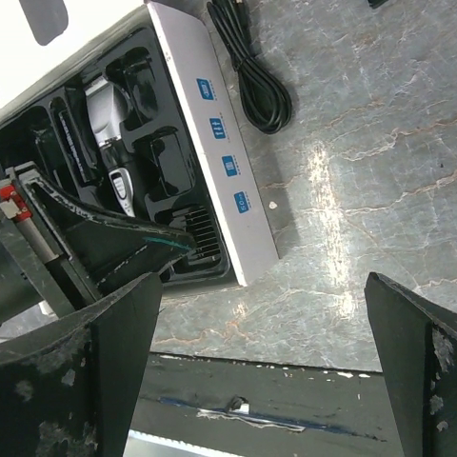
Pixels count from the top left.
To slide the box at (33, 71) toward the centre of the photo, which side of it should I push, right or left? left
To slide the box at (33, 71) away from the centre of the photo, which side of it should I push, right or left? right
